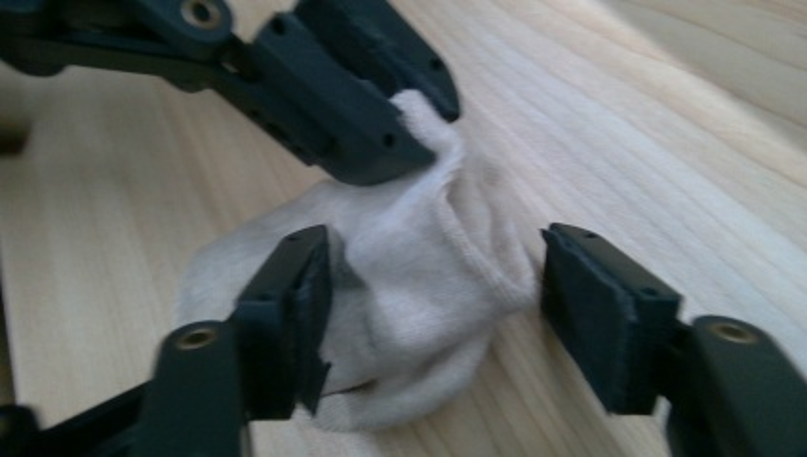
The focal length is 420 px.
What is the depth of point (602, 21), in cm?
13.4
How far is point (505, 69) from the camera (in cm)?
13.6
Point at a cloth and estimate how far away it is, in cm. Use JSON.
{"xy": [433, 265], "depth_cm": 8.0}
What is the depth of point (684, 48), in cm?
12.4
